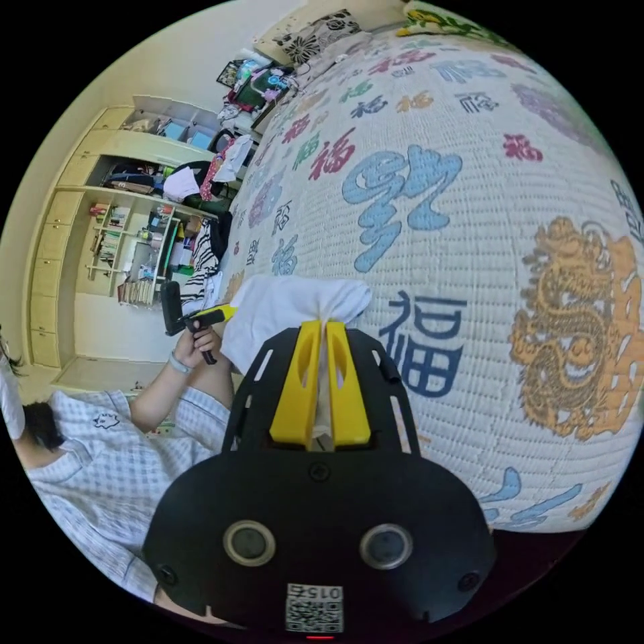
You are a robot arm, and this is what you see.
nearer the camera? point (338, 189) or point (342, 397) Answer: Point (342, 397).
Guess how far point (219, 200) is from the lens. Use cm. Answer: 117.8 centimetres.
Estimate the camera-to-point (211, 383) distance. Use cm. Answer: 44.7 centimetres.
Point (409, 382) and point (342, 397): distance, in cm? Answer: 9.5 centimetres.
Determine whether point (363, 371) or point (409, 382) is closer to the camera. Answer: Point (363, 371).
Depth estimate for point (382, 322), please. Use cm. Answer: 16.6 centimetres.
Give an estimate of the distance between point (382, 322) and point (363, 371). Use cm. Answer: 9.4 centimetres.
